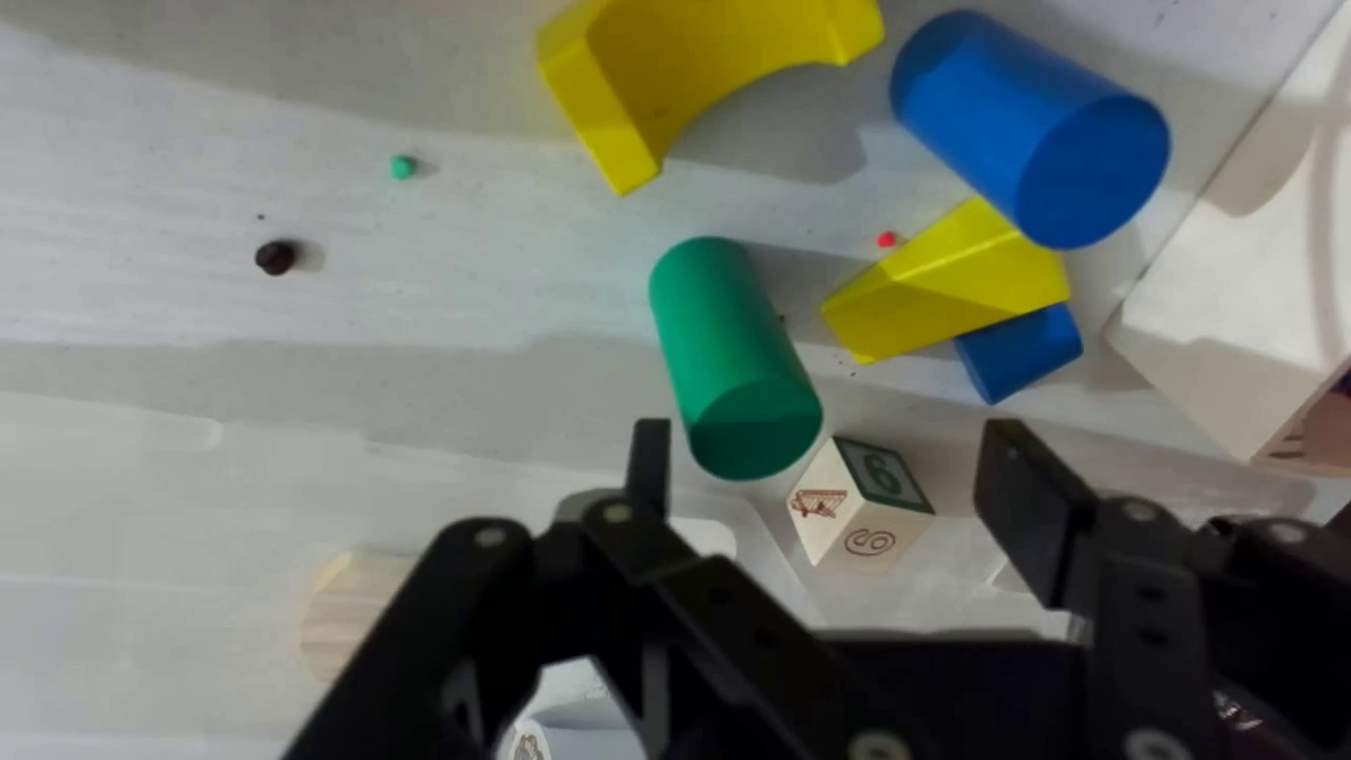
**Is the green block seen at (x=738, y=359)'s width bigger than 0.06 metres? (Y/N)**
N.

**In three-dimensional space, how far apart are the green block seen at (x=738, y=359) and the letter block seen at (x=860, y=508)?**
0.091 metres.

**How far is the large blue cylinder from where the picture was taken?**
0.136 metres.

**Which one is closer to the lens, the green block seen at (x=738, y=359) or the yellow block seen at (x=946, y=280), in this image?**
The green block.

**From this photo, how wide is the large blue cylinder?**
0.029 metres.

**How far back from the lens is the letter block seen at (x=860, y=508)?**
0.226 metres.

